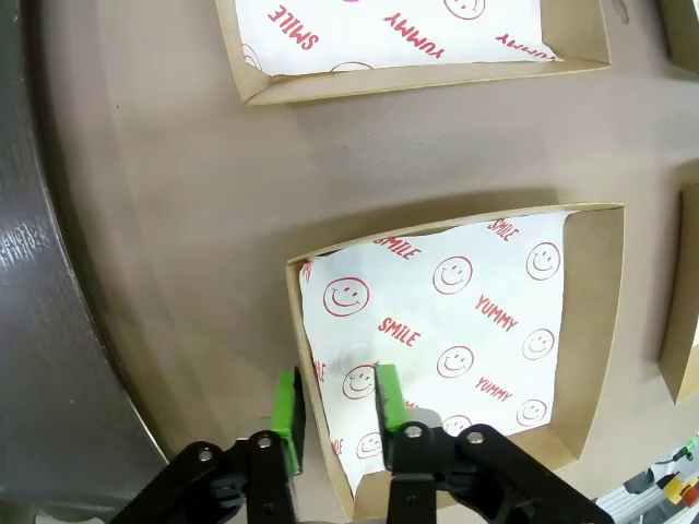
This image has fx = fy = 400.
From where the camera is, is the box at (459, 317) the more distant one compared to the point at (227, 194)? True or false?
true

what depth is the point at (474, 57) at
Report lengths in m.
~0.132 meters

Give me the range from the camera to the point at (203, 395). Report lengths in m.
~0.168 meters

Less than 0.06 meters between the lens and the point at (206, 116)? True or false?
false

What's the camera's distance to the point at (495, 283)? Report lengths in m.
~0.165 meters

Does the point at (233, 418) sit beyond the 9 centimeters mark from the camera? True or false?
true

